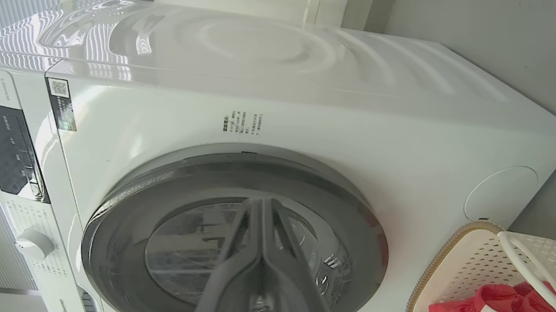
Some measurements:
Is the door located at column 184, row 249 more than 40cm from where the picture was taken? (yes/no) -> yes
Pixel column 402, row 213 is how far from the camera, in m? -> 0.493m
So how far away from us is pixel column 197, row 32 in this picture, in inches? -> 21.1in
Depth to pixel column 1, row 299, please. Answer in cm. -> 165.8cm
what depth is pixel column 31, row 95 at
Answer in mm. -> 350mm
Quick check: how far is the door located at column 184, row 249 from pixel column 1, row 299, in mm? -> 1918mm
